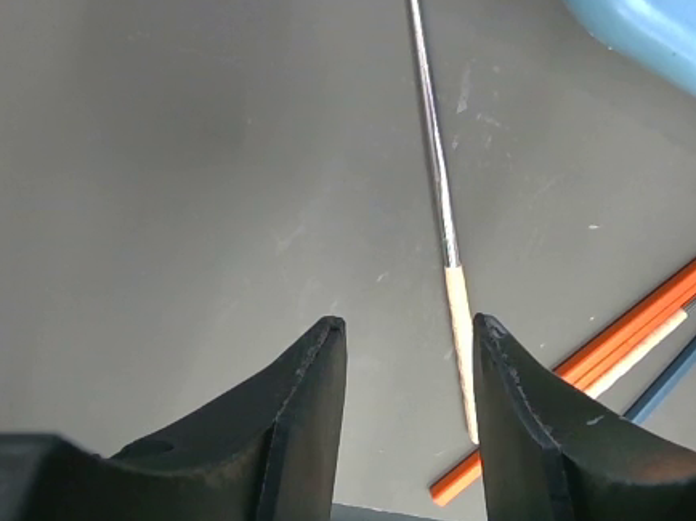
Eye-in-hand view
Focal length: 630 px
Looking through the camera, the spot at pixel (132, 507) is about 4.6 cm away.
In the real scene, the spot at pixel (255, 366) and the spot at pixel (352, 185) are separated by 7.3 cm, point to point.
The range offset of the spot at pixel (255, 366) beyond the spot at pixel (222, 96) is 3.8 cm.
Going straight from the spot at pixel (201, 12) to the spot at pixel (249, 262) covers 7.7 cm.
